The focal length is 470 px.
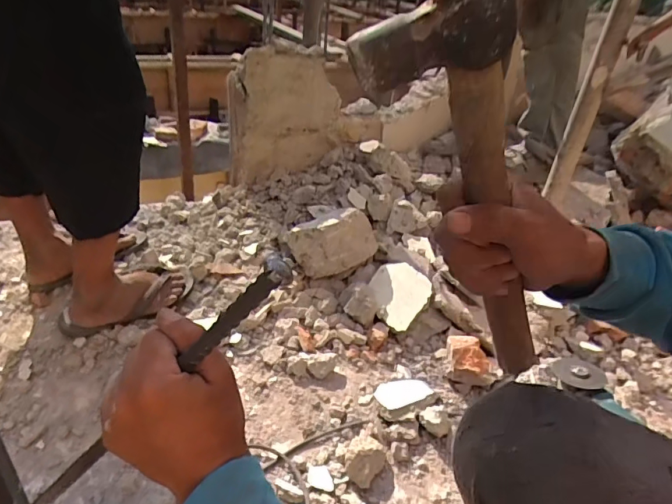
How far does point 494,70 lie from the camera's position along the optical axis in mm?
233

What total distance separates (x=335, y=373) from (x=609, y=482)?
616mm

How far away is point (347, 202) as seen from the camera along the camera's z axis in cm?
121.7

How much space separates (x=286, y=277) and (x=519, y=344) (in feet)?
0.74

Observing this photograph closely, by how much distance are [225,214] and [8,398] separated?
0.63 meters

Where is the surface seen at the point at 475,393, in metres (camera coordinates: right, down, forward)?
(0.254, 0.258, 0.857)

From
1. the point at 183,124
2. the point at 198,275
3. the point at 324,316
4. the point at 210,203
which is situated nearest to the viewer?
the point at 324,316

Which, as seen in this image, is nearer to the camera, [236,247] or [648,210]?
[236,247]

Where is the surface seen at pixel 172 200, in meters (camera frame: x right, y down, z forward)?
(-0.463, -0.145, 1.310)

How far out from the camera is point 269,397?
81.7 centimetres

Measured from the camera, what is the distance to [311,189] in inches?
50.44

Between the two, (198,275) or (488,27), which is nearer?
(488,27)

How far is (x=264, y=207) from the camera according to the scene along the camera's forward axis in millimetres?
1241

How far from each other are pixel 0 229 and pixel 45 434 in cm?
67.9

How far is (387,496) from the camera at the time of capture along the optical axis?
68.7 centimetres

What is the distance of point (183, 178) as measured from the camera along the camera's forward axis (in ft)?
6.59

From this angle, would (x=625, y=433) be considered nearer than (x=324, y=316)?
Yes

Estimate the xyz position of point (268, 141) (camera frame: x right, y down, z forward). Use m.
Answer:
(-0.193, -0.317, 1.326)

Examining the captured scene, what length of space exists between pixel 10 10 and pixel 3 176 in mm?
364

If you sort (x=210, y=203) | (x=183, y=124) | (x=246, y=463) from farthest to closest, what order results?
(x=183, y=124)
(x=210, y=203)
(x=246, y=463)

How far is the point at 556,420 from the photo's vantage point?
0.977ft

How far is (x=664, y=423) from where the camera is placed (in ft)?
2.79

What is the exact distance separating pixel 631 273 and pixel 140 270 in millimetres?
856
